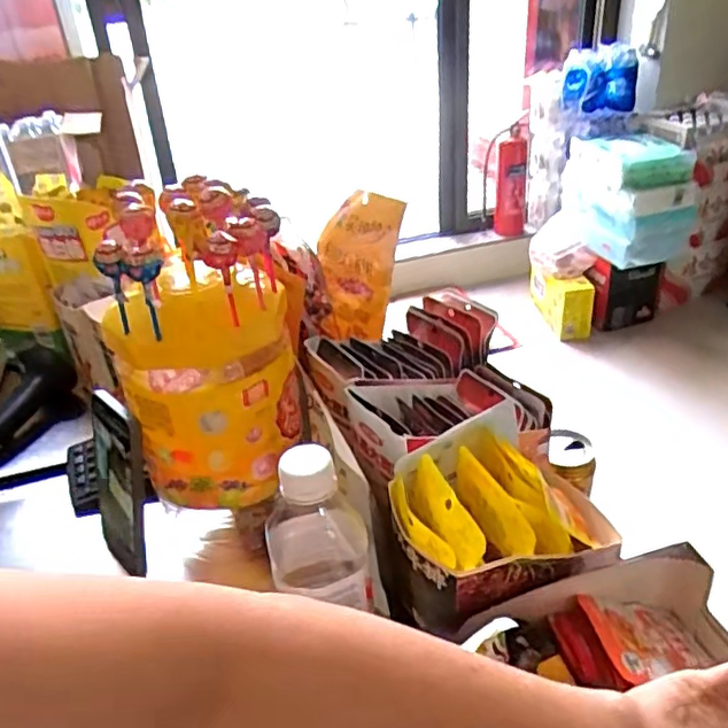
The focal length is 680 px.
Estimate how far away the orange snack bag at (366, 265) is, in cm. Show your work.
Endpoints: (368, 191), (341, 339)
True span ≈ 15.9 cm
Span in pixels = sqrt((368 - 341)^2 + (339 - 191)^2) = 150 px
Distance from the camera = focal length * true span / span in pixels = 680 * 15.9 / 150 = 72.1 cm
